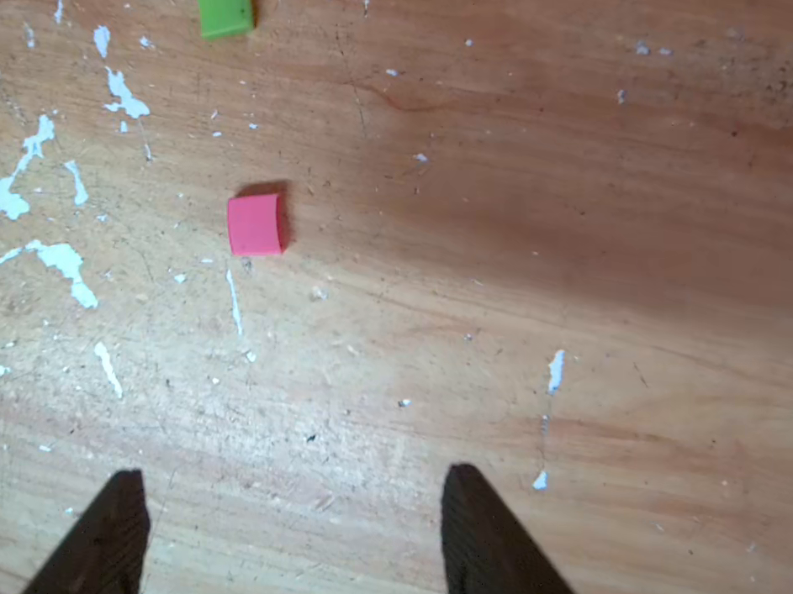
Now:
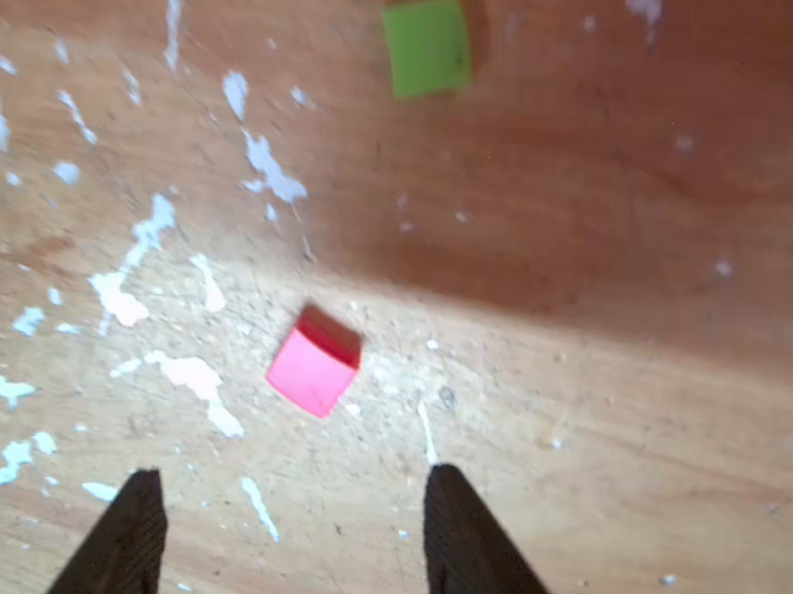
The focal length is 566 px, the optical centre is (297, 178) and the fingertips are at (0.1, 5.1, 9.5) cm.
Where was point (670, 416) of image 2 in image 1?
[397, 268]
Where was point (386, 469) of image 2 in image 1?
[203, 326]
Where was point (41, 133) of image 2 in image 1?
out of view
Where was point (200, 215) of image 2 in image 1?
[73, 130]
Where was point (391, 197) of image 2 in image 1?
[206, 113]
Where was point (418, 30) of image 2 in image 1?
out of view
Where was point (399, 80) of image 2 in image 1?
[204, 26]
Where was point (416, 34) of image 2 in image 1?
out of view
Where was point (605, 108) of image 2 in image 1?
[341, 49]
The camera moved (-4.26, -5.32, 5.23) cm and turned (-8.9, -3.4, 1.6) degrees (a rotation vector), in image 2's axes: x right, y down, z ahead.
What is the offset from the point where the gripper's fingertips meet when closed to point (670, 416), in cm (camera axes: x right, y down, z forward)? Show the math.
Same point in image 1: (397, 268)
Lens distortion: small
Corrected for the turn = (397, 268) rotated by (8.9, 3.4, -1.6) degrees = (432, 177)
Disparity in y = 177 - 416 = -239 px
Pixels from centre = 177 - 178 = -1 px
Depth = (focal length * move down - pixels from centre * move ahead) / disparity = (566 * (-5.32) - (-1) * 5.23) / (-239) = (-3011.12 - (-5.23)) / (-239) = -3005.89 / (-239) = 12.6 cm
Right of the camera ≈ 8.3 cm
Down from the camera ≈ 5.0 cm
From the fingertips = (right, down, depth) - fingertips = (8.3, 5.0, 12.6) - (0.1, 5.1, 9.5) = (8.2, -0.1, 3.1) cm
Is that point where the fingertips would close? no
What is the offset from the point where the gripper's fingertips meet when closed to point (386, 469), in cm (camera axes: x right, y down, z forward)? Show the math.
Same point in image 1: (203, 326)
Lens distortion: small
Corrected for the turn = (203, 326) rotated by (8.9, 3.4, -1.6) degrees = (242, 236)
Disparity in y = 236 - 469 = -233 px
Pixels from centre = 236 - 178 = 58 px
Depth = (focal length * move down - pixels from centre * move ahead) / disparity = (566 * (-5.32) - 58 * 5.23) / (-233) = (-3011.12 - 303.34) / (-233) = -3314.46 / (-233) = 14.2 cm
Right of the camera ≈ 2.2 cm
Down from the camera ≈ 6.8 cm
From the fingertips = (right, down, depth) - fingertips = (2.2, 6.8, 14.2) - (0.1, 5.1, 9.5) = (2.1, 1.7, 4.7) cm
Is that point where the fingertips would close? no
